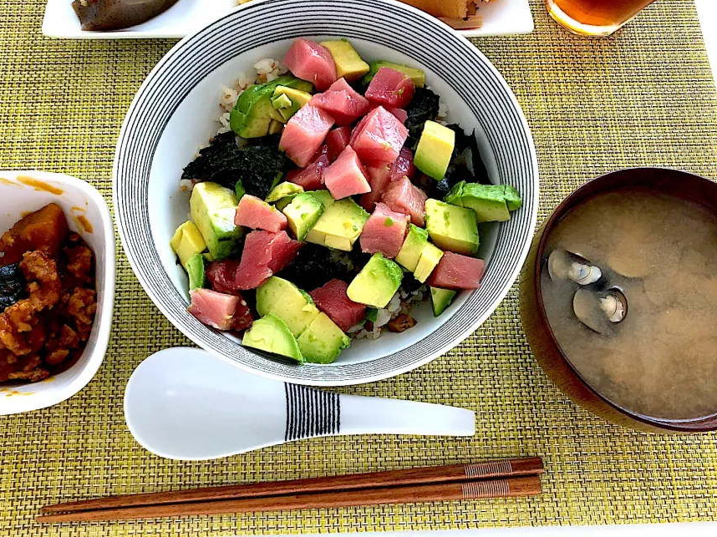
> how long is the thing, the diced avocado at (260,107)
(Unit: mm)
37 mm
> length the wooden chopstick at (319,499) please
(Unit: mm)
218 mm
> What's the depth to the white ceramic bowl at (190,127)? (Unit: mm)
373 mm
